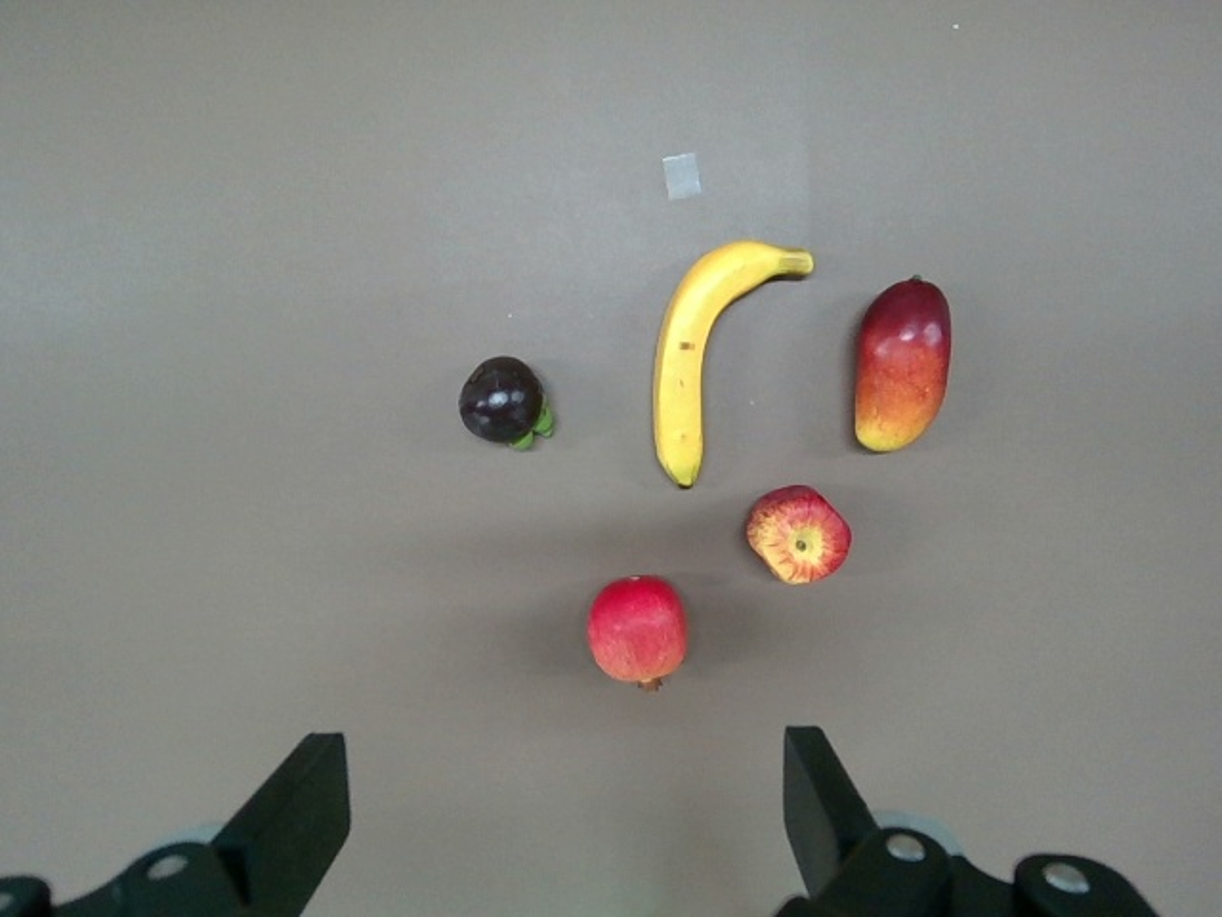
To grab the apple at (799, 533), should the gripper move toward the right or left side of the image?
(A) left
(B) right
B

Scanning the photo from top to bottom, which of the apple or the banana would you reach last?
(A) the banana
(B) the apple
B

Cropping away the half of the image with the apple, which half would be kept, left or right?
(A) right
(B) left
B

